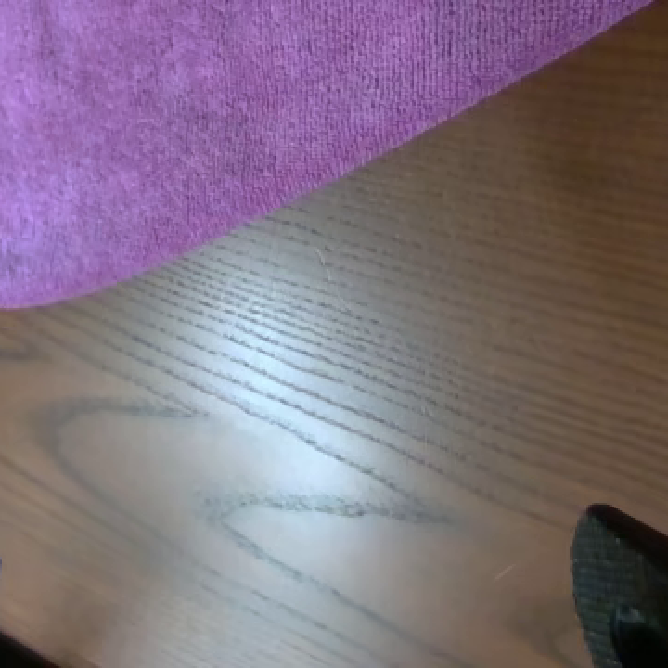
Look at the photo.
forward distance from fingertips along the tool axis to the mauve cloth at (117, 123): 6.6 in
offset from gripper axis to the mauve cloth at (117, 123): left: 2.4 in and up: 1.9 in
